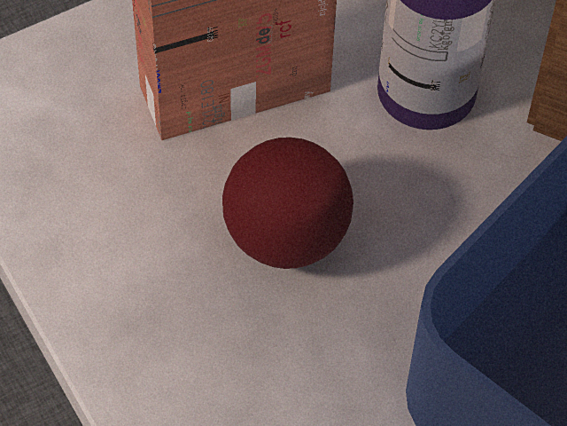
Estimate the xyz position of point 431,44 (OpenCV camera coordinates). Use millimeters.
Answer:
(76, -86, 862)

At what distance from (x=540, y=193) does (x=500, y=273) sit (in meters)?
0.056

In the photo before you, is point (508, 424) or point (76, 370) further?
point (76, 370)

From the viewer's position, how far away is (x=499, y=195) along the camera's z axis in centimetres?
90.3

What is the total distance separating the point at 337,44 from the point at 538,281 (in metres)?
0.185

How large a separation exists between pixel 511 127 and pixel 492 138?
0.045 feet

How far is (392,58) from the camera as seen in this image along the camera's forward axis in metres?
0.892

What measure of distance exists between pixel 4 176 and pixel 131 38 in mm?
113

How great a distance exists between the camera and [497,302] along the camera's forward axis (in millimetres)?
865

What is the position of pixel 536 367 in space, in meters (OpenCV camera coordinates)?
(0.127, 0.077, 0.845)

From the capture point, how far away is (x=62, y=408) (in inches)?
65.73

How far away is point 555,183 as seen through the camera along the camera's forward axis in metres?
0.837

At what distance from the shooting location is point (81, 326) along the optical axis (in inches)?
33.73

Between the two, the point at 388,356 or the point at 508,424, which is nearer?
the point at 508,424

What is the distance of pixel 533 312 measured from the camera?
86.2 cm

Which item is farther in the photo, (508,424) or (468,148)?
(468,148)

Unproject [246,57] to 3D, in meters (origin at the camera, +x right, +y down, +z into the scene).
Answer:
(-0.019, -0.081, 0.882)

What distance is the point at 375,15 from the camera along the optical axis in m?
0.967

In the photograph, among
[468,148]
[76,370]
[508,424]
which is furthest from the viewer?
[468,148]

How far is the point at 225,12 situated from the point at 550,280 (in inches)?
8.53

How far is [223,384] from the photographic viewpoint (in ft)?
2.758

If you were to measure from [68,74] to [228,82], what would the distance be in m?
0.102

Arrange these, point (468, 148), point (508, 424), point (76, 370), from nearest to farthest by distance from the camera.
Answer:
point (508, 424), point (76, 370), point (468, 148)
